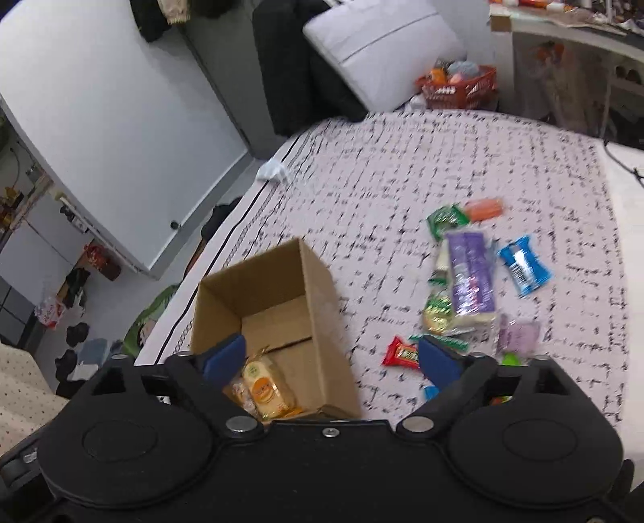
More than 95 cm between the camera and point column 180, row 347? No.
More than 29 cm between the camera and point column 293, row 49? Yes.
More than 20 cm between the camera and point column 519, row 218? Yes.
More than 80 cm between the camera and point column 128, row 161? Yes.
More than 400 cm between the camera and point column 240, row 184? No.
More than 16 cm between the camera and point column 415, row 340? Yes.
